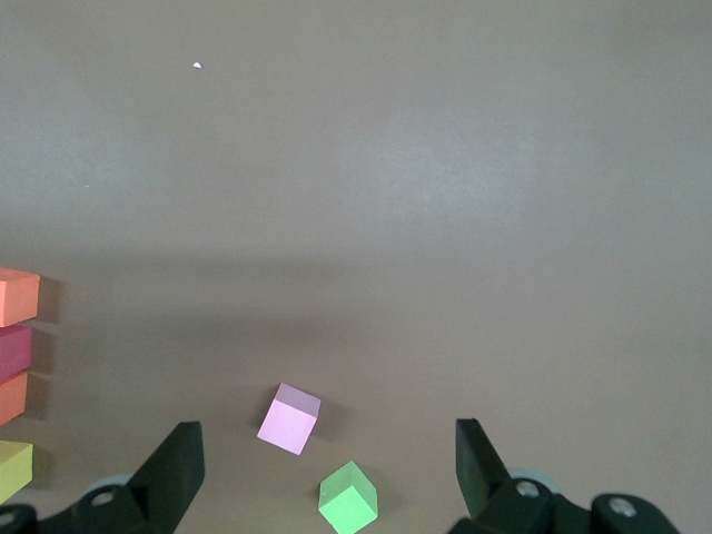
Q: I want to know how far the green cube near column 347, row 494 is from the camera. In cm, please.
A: 58.6 cm.
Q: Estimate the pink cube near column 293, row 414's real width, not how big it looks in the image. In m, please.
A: 0.061 m.
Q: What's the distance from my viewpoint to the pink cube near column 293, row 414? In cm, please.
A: 56.9 cm.
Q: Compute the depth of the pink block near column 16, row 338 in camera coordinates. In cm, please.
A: 58.9 cm.
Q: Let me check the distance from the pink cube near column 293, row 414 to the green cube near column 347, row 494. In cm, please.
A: 13.8 cm.
